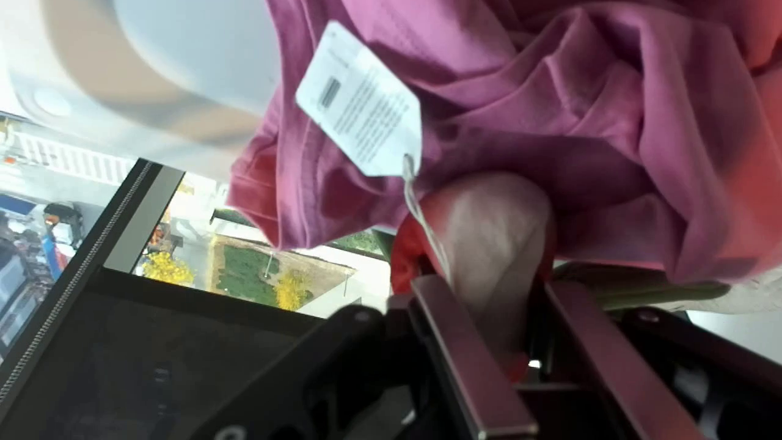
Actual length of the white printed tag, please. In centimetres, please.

4.9

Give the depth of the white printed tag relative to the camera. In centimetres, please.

14.3

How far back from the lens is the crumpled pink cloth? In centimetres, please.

12.7

